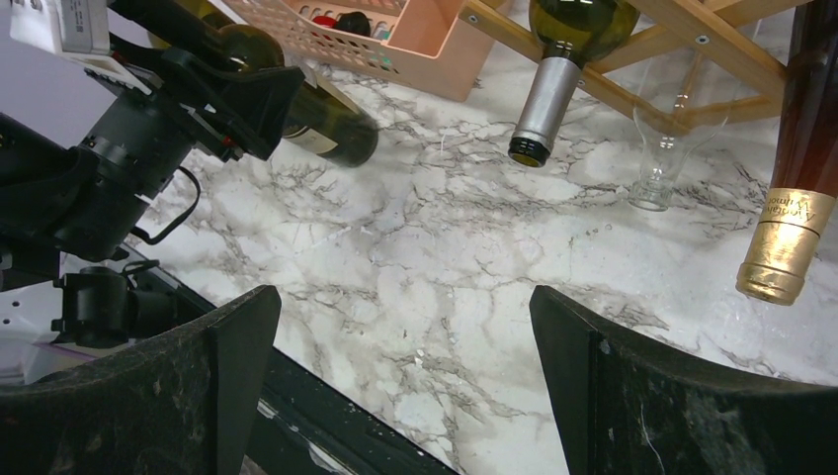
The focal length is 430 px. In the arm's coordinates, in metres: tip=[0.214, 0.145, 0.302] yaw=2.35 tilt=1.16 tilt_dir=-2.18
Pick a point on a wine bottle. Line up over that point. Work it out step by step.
Wine bottle: at (580, 27)
Going straight down, the gripper lands at: (536, 328)
Offset right in the image ≈ 0.068 m
Offset up in the image ≈ 0.181 m
Image right, in the arm's axes = (cos(yaw), sin(yaw)) = (cos(2.35), sin(2.35)) = (-0.703, 0.711)
Image up, in the arm's axes = (-sin(yaw), cos(yaw)) = (-0.711, -0.703)
Move = offset right * image right + offset up * image up = 0.068 * (-0.703, 0.711) + 0.181 * (-0.711, -0.703) = (-0.176, -0.079) m
Target = tip + move = (0.214, 0.145) + (-0.176, -0.079) = (0.038, 0.066) m
Distance to move = sqrt((-0.176)^2 + (-0.079)^2) = 0.193 m
Lined up before the move (within 0.02 m)? 0.193 >= 0.02, so no
